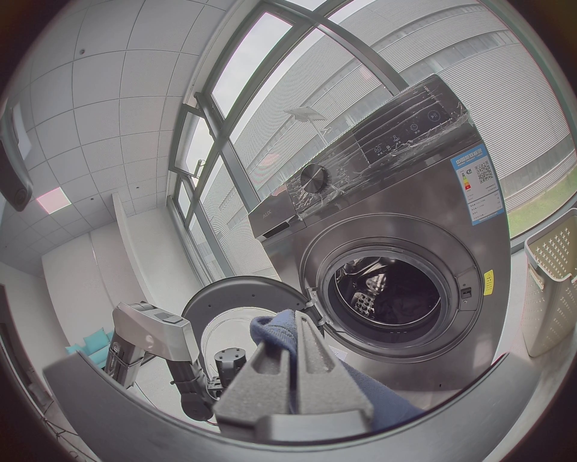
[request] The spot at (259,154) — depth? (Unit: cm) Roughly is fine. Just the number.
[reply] 142
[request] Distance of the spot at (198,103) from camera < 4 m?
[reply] yes
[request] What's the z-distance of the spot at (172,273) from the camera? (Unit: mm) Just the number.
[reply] 2991
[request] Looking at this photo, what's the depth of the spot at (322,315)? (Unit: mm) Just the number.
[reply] 455
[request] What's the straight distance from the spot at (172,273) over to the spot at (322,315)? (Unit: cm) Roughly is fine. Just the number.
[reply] 384
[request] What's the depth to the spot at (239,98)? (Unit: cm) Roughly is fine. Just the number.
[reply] 125
